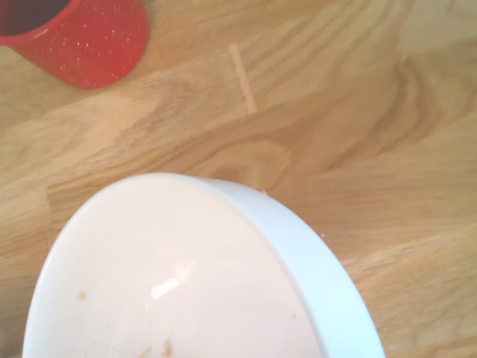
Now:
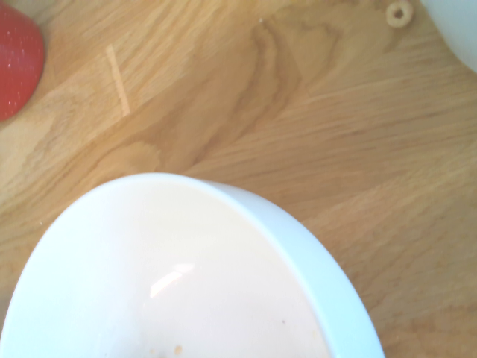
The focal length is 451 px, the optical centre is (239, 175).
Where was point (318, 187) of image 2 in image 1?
[455, 207]
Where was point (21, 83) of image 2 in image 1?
[129, 58]
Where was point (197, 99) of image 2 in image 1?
[334, 113]
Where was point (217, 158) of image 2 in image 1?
[354, 168]
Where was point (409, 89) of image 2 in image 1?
out of view
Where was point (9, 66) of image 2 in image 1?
[127, 39]
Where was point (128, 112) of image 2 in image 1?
[254, 110]
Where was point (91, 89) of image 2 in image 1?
[209, 81]
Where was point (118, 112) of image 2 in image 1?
[241, 108]
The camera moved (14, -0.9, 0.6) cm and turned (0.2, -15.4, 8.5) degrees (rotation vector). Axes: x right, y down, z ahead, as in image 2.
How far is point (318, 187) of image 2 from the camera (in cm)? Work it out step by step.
Match in image 1: (455, 207)
Lens distortion: small
Without the rotation = (455, 207) rotated by (-0.2, 15.4, -8.5) degrees = (634, 166)
Shift in x = 634 − 318 = 316 px
Pixels from centre = 634 − 239 = 395 px
Depth = (focal length × move right − pixels from centre × move ahead) / shift = (451 × 14 − 395 × 0.6) / 316 = (6314 − 237) / 316 = 6077 / 316 = 19.2 cm
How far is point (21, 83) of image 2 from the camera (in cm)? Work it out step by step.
Match in image 1: (129, 58)
Lens distortion: small
Without the rotation = (129, 58) rotated by (-0.2, 15.4, -8.5) degrees = (237, 72)
Shift in x = 237 − 21 = 216 px
Pixels from centre = 237 − 239 = -2 px
Depth = (focal length × move right − pixels from centre × move ahead) / shift = (451 × 14 − (-2) × 0.6) / 216 = (6314 − (-1.2)) / 216 = 6315.2 / 216 = 29.2 cm
